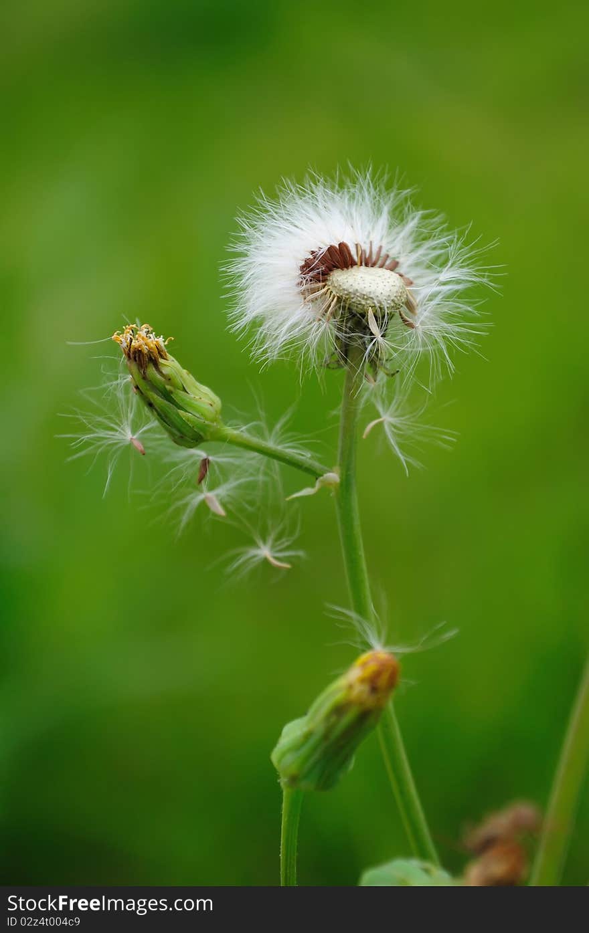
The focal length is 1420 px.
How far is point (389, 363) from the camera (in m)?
0.138
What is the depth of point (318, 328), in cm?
14.0
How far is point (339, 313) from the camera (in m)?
0.137
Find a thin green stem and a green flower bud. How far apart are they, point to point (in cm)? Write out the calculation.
Thin green stem: pixel (366, 606), depth ≈ 13.2 cm
Green flower bud: pixel (335, 725), depth ≈ 12.2 cm
Gap in the image plane ≈ 1.0 cm
Depth gap = 13.2 - 12.2 = 1.0 cm
Total distance = √(gap in the image plane² + depth gap²) = √(1.0² + 1.0²) = 1.4 cm
